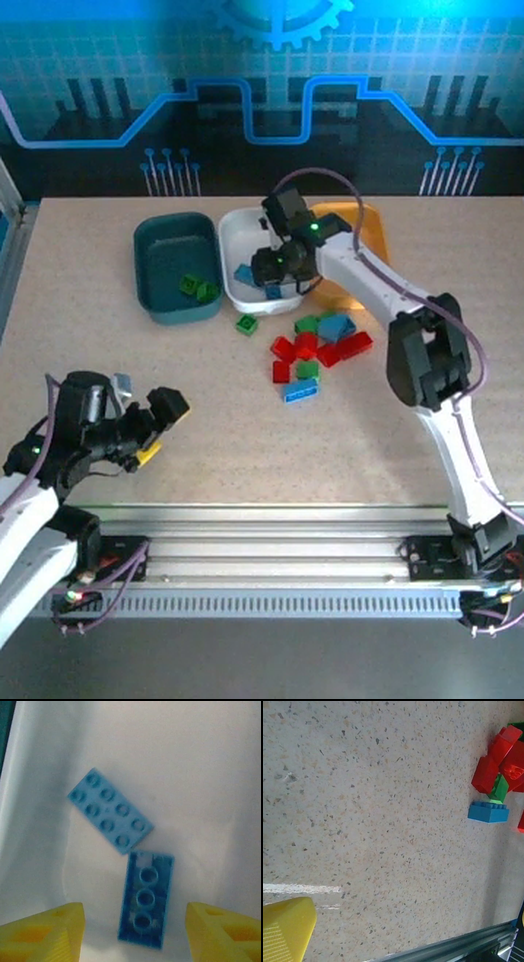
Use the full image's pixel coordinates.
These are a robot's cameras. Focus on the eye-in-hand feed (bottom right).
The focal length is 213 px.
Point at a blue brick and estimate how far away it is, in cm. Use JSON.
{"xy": [488, 811], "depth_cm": 26.9}
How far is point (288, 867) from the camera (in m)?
0.14
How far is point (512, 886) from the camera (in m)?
0.56
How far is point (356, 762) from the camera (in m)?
0.15
